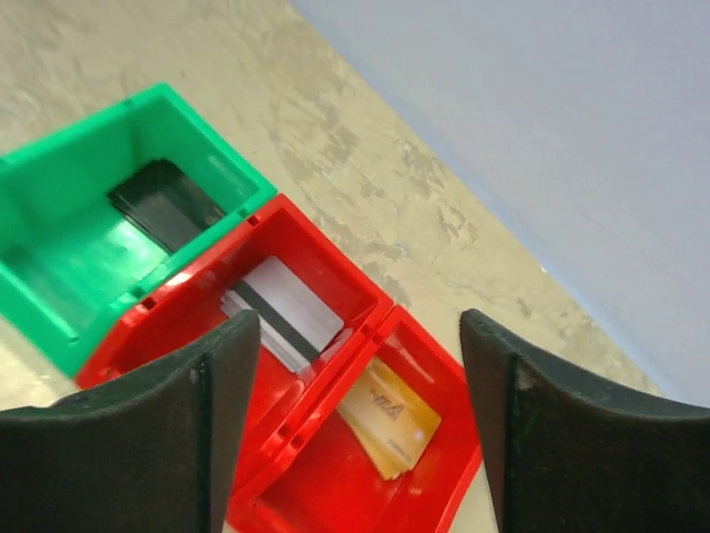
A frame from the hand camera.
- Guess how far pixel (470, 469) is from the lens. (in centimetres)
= 30.2
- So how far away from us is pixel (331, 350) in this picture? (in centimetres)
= 31.9
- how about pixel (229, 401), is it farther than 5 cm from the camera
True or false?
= True
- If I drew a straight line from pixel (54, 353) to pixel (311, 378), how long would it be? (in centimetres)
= 16.0
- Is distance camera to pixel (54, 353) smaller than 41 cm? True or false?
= True
